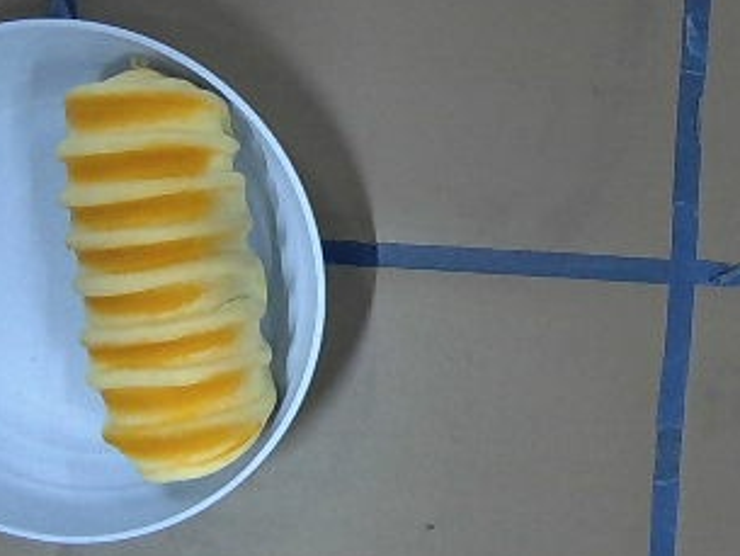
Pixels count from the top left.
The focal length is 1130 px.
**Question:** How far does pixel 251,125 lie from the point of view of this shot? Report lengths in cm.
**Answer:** 42.2 centimetres

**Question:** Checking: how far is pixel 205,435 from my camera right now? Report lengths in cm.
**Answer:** 42.8 centimetres

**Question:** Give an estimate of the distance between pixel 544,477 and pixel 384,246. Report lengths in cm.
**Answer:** 11.2 centimetres

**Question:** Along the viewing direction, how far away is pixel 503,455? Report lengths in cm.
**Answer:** 45.2 centimetres

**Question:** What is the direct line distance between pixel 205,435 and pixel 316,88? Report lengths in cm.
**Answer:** 13.6 centimetres

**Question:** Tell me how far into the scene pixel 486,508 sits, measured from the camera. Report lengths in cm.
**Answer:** 45.8 centimetres

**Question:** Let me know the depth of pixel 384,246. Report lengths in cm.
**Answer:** 44.6 centimetres

